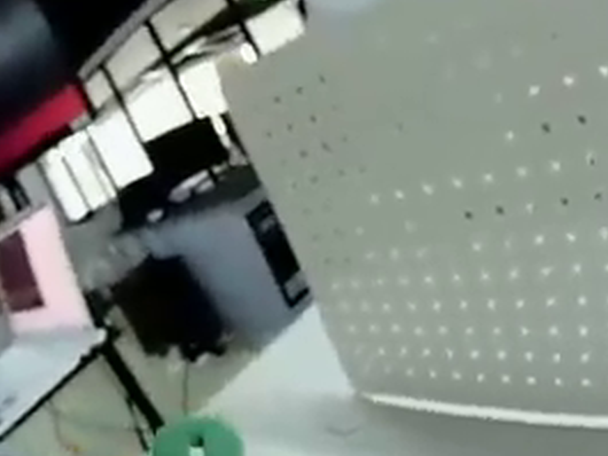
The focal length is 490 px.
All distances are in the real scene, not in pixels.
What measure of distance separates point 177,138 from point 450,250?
285.2 centimetres

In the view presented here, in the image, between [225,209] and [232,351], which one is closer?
[225,209]

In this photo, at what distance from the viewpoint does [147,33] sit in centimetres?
443.0

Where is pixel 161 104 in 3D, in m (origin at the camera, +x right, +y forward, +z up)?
(-1.429, 4.765, 1.299)

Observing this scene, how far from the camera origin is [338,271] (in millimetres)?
460

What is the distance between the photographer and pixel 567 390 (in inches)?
13.94

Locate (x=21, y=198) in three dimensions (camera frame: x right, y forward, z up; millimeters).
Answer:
(-518, 792, 61)

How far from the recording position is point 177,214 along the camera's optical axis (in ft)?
9.026

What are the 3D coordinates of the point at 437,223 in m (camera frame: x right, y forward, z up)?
(0.105, 0.372, 0.004)

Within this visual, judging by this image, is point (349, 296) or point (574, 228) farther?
point (349, 296)

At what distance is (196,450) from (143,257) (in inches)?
113.69

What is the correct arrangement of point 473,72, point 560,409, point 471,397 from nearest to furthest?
point 473,72 → point 560,409 → point 471,397

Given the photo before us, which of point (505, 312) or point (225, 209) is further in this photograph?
point (225, 209)

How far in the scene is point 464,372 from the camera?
1.376ft

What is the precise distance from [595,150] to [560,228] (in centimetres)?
6.2

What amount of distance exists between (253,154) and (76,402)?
2747 mm

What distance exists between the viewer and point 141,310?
8.608 feet

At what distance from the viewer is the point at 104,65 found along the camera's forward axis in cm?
493.1

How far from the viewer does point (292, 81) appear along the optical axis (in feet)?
1.267

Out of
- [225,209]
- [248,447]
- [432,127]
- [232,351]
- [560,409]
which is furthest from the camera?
[232,351]

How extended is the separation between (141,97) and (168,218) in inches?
107.28

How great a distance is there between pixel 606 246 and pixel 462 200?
0.115 meters

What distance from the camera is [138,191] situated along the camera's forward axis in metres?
2.908
